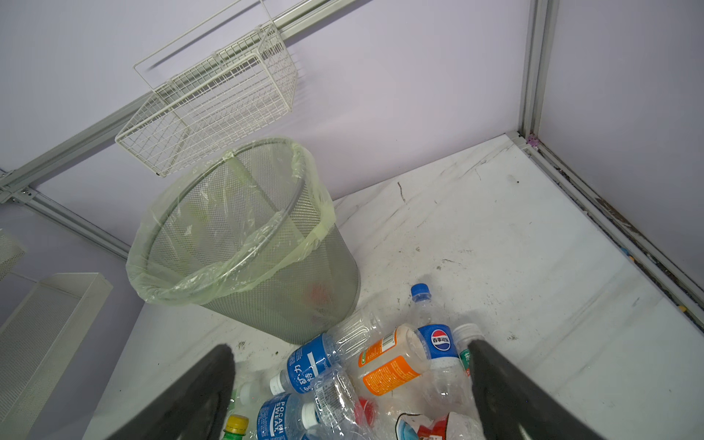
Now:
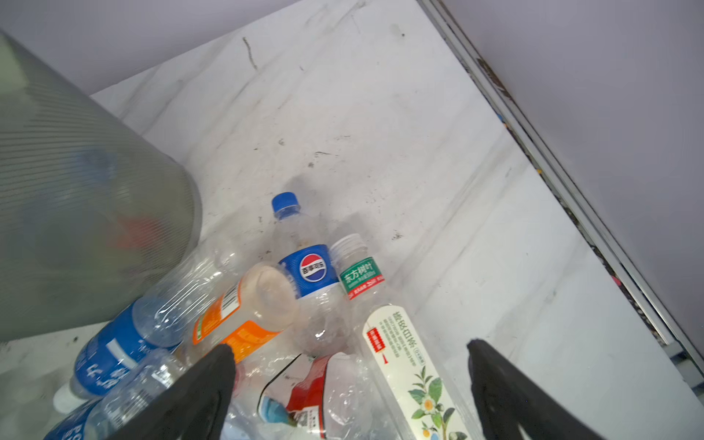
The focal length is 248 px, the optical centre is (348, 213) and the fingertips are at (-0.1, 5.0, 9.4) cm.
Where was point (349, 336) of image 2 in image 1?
[466, 406]
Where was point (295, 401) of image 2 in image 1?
[423, 432]
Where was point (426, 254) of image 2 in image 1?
[543, 360]
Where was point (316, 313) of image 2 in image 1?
[441, 376]
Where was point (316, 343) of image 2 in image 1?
[441, 400]
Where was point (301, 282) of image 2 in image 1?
[431, 348]
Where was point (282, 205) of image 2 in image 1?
[418, 291]
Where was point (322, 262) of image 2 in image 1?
[447, 338]
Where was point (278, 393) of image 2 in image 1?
[411, 422]
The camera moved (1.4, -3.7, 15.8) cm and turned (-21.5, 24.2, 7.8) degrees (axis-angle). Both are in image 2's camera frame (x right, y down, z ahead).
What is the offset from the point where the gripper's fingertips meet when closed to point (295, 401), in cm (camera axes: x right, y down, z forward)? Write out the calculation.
Same point in image 1: (423, 432)
Lens distortion: small
With the camera's turn undone = (423, 432) rotated by (21.5, -24.2, -7.8) degrees = (328, 295)
Parallax in y = 295 - 401 = -106 px
Pixels from centre = 295 - 213 = 82 px
Depth = (focal length × move down - pixels from centre × move ahead) / parallax = (248 × (-3.7) - 82 × 15.8) / (-106) = (-917.6 - 1295.6) / (-106) = -2213.2 / (-106) = 20.9 cm
Right of the camera ≈ -4.4 cm
Down from the camera ≈ 14.9 cm
Offset = (right, down, depth) - fingertips = (-4.4, 14.9, 20.9) - (-0.1, 5.0, 9.4) = (-4.3, 9.9, 11.5) cm
Would closing now pinch that exact spot? no
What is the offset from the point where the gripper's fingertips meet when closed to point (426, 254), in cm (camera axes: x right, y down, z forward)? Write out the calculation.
Same point in image 1: (543, 360)
Lens distortion: small, but non-square pixels can throw off triangulation
Depth by eye ≈ 29.6 cm
Right of the camera ≈ 9.3 cm
Down from the camera ≈ 4.6 cm
Offset = (right, down, depth) - fingertips = (9.3, 4.6, 29.6) - (-0.1, 5.0, 9.4) = (9.4, -0.4, 20.2) cm
Would closing now pinch that exact spot? no
